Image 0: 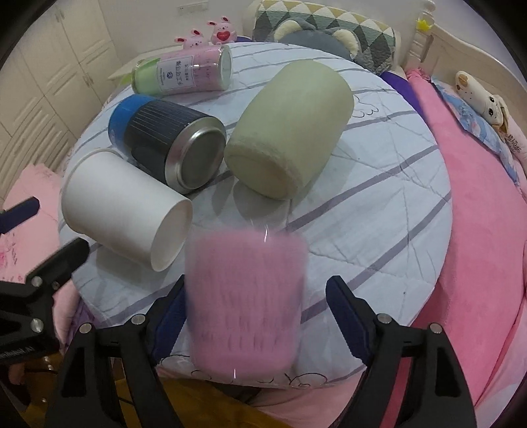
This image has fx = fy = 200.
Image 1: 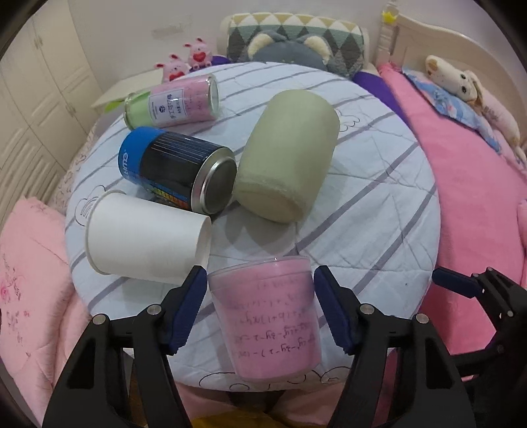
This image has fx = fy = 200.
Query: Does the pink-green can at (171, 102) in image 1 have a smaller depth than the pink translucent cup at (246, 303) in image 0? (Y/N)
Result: N
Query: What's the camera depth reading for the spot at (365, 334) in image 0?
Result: 64 millimeters
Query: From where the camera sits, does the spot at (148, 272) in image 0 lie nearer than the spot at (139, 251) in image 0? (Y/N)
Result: N
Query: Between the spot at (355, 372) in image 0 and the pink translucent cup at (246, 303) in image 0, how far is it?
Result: 113 millimeters
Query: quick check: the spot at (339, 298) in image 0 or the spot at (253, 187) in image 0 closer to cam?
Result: The spot at (339, 298) in image 0
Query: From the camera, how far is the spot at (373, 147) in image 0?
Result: 175 millimeters
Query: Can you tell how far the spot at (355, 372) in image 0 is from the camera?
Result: 110 millimeters
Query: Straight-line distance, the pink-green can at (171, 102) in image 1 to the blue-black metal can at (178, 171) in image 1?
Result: 140 millimeters
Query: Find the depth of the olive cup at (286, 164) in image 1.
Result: 132 millimeters
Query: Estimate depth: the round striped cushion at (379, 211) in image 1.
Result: 172 millimeters
